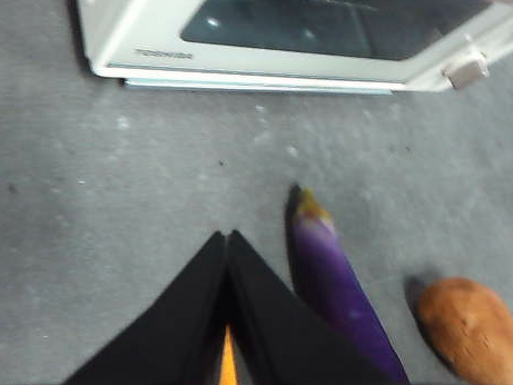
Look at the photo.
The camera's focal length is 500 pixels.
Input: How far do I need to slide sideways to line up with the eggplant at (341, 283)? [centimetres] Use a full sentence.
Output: Centering the tool tip on the eggplant at (341, 283) calls for a sideways translation of 7 cm right.
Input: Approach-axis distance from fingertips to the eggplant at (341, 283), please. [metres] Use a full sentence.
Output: Only counting the approach direction, the eggplant at (341, 283) is forward of the fingertip plane by 0.18 m.
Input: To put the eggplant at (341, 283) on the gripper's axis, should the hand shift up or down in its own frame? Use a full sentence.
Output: In the end effector's frame, the vertical direction toward the eggplant at (341, 283) is down.
